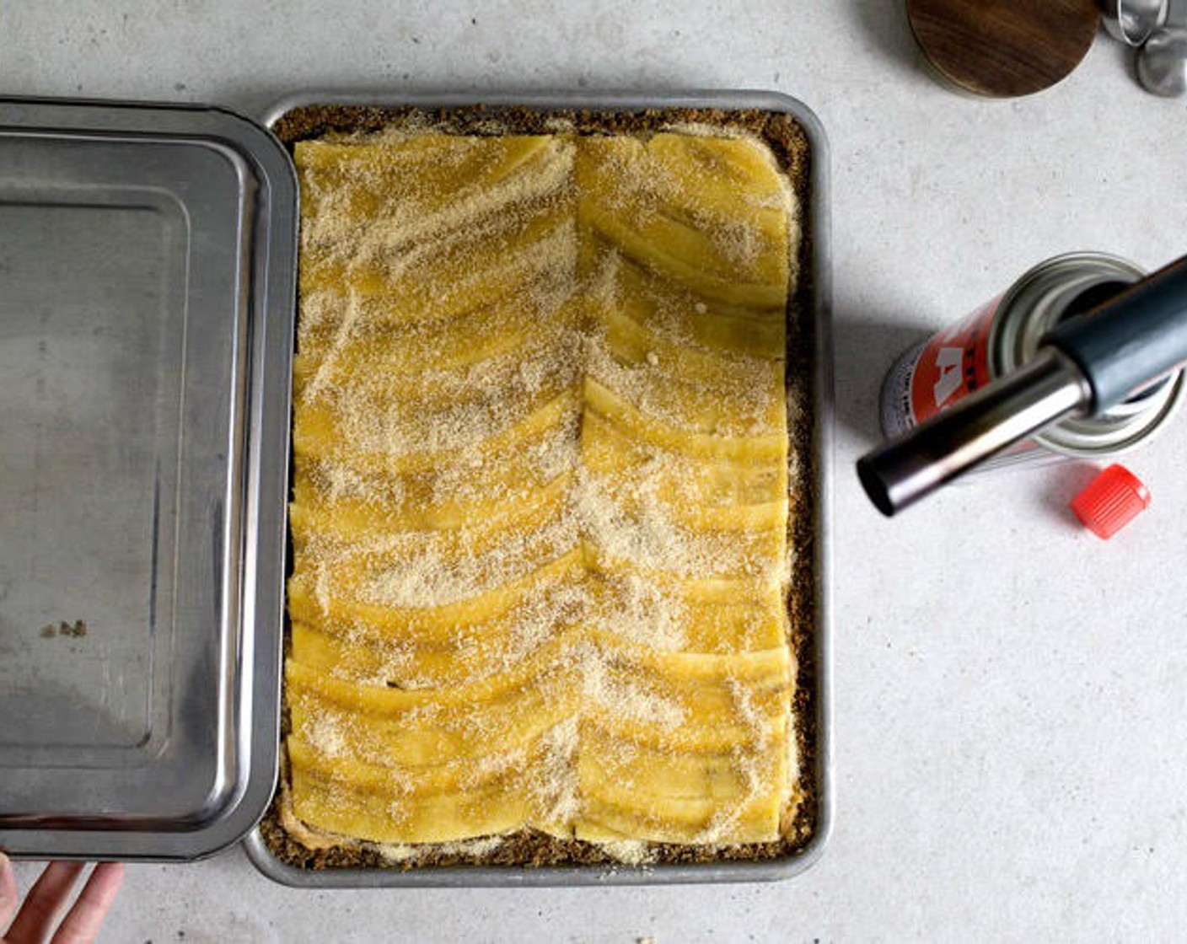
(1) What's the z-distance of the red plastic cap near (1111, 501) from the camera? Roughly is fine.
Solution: 71 centimeters
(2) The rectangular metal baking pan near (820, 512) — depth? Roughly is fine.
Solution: 69 centimeters
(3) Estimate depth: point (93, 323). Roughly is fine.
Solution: 67 centimeters
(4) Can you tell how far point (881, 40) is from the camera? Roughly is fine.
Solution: 73 centimeters
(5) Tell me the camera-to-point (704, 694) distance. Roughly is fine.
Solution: 68 centimeters
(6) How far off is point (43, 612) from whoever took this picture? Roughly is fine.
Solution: 66 centimeters
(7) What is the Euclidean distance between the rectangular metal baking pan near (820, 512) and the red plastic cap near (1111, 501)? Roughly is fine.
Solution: 12 centimeters
